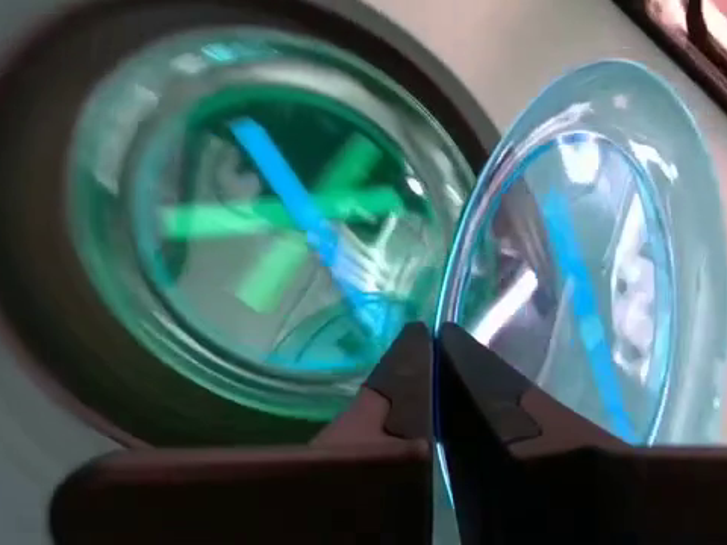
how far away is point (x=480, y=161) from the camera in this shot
~217 mm
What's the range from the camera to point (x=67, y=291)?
~146 mm
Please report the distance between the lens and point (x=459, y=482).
~79 mm
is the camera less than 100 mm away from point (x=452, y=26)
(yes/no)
No
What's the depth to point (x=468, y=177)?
~216 mm
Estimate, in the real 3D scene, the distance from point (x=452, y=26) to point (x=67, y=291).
~282 mm
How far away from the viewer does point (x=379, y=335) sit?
~186 mm
